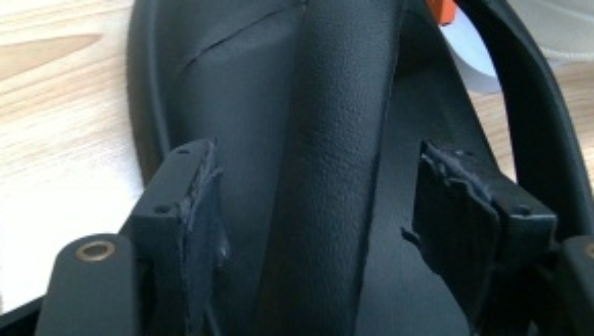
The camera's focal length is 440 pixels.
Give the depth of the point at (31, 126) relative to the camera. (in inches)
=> It's about 5.5 in away.
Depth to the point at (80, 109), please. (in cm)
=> Its depth is about 14.5 cm.
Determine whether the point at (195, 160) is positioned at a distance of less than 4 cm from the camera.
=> no
